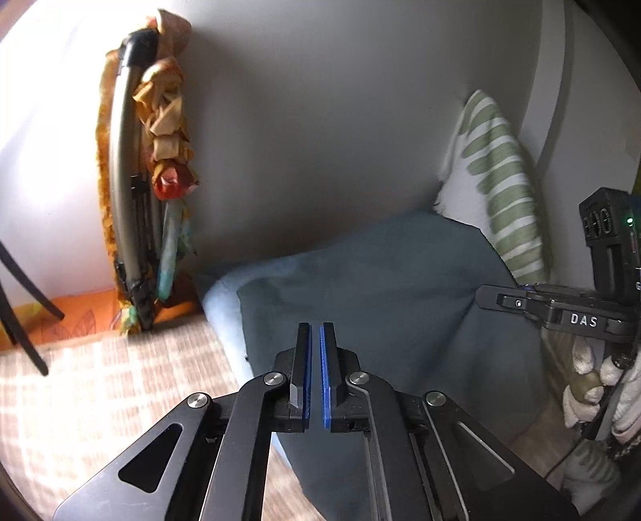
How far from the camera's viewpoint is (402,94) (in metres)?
0.306

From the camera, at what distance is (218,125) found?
222 mm

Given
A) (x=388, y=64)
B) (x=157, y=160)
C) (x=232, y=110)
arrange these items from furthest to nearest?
(x=388, y=64) → (x=232, y=110) → (x=157, y=160)

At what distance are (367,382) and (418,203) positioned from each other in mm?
518

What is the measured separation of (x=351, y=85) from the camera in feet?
0.862

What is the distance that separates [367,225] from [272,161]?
0.242 meters

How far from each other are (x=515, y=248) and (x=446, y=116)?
300 millimetres

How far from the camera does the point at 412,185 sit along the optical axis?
459 millimetres

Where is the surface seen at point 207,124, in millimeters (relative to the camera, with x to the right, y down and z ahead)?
(-114, -152, 215)

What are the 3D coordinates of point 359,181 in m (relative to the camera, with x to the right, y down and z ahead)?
(0.073, -0.140, 0.384)

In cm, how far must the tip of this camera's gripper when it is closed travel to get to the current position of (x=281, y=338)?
9.6

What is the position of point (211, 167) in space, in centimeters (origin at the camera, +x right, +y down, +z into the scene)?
(-11.9, -11.4, 25.0)

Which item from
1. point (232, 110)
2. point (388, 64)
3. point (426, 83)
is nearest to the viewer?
point (232, 110)

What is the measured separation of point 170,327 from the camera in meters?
0.245

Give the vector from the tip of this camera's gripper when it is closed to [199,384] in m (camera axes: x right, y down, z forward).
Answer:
(-0.114, 0.083, 0.076)

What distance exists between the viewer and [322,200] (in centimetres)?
37.2

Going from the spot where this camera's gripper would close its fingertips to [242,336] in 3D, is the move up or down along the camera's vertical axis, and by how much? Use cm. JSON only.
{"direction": "down", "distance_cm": 3.3}

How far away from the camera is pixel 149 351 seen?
0.699 feet

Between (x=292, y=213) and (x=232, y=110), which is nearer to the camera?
(x=232, y=110)

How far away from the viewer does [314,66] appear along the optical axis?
22.3 centimetres

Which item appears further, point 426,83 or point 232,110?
point 426,83

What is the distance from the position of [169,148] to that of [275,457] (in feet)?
0.910

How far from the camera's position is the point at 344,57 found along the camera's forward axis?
0.749 ft

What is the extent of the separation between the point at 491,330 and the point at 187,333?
302 mm

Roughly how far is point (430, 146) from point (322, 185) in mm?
259

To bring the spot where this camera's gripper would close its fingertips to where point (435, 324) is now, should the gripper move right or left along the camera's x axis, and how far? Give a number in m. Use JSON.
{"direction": "right", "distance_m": 0.090}

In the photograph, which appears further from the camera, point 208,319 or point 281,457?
point 208,319
